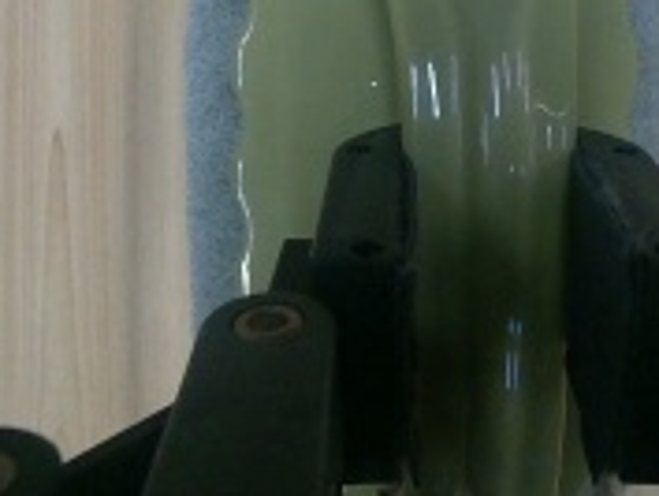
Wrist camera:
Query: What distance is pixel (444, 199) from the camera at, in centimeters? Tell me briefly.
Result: I'd say 9.8 centimetres.
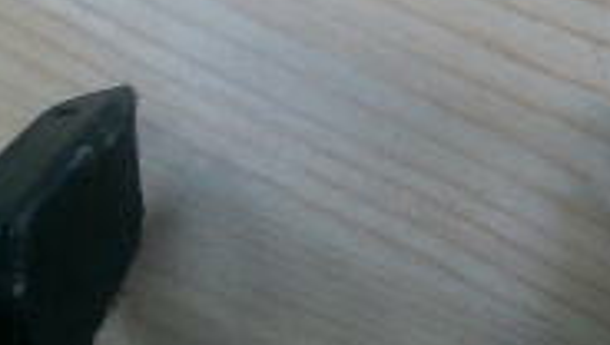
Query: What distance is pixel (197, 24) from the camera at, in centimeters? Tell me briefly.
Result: I'd say 12.3 centimetres.
